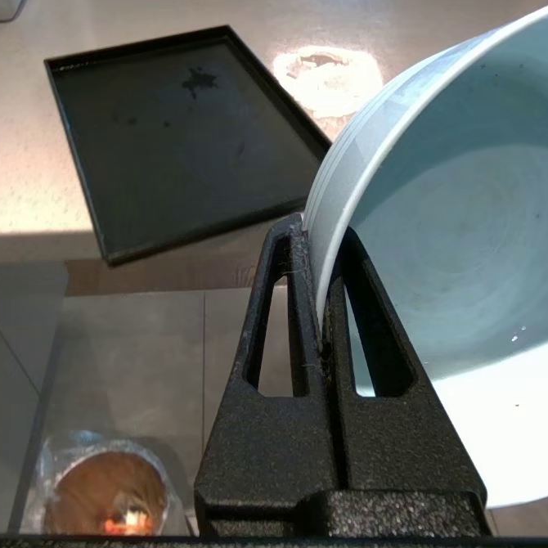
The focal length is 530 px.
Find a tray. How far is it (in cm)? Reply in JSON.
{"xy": [196, 144], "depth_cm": 54.9}
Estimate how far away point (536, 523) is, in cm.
109.8
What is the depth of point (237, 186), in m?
0.503
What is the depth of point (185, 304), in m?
1.464
